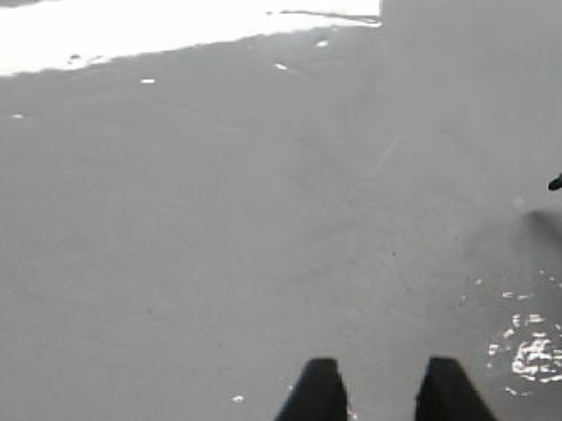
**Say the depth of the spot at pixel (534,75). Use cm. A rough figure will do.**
37

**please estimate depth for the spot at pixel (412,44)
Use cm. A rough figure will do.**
35

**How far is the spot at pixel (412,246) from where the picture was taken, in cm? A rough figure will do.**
33

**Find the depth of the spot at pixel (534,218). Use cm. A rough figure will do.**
35

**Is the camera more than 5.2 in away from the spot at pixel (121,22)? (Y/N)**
Y

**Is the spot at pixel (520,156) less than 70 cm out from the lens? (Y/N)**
Y

